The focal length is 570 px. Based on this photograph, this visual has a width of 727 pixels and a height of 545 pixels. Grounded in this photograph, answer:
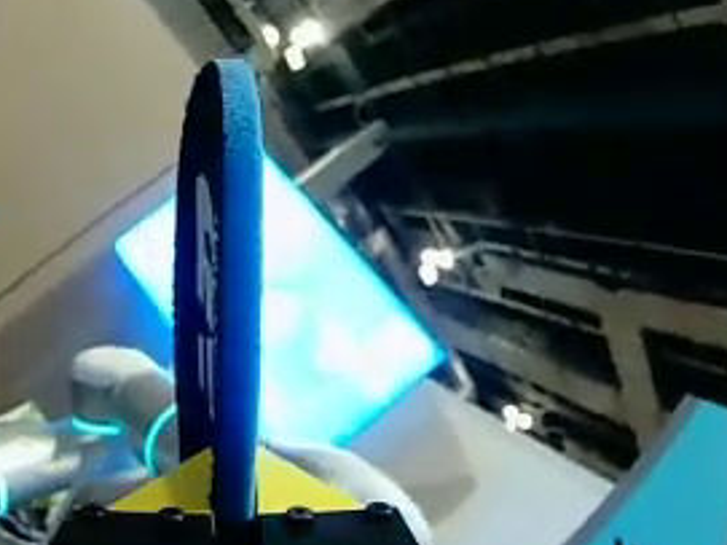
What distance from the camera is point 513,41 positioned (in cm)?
489.3

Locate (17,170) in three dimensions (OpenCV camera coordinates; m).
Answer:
(-1.336, -0.392, 1.892)

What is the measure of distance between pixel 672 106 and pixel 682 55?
1.535 ft

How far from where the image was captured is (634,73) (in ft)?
13.950

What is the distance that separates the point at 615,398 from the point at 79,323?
6.579 metres

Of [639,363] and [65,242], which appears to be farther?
[639,363]

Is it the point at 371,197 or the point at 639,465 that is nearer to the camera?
the point at 639,465

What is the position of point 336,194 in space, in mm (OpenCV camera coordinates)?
(-349, -1034, 7545)

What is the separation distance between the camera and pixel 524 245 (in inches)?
252.55

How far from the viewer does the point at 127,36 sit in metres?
2.039

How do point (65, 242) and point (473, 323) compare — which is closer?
point (65, 242)

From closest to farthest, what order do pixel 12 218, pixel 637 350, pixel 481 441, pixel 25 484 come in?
1. pixel 25 484
2. pixel 12 218
3. pixel 481 441
4. pixel 637 350

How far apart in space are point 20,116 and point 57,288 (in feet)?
2.352

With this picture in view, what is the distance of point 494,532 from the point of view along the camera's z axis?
8.692 ft

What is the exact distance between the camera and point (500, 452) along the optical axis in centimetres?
304.3

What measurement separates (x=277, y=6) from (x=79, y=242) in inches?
215.46

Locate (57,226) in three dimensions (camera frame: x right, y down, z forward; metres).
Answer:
(-1.172, -0.168, 1.961)

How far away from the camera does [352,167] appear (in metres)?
7.018

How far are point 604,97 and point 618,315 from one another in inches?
98.29

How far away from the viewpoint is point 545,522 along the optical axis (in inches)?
101.70

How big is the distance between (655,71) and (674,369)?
3311mm

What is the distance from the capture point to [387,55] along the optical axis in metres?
6.087

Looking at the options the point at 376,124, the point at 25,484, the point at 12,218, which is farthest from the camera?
the point at 376,124
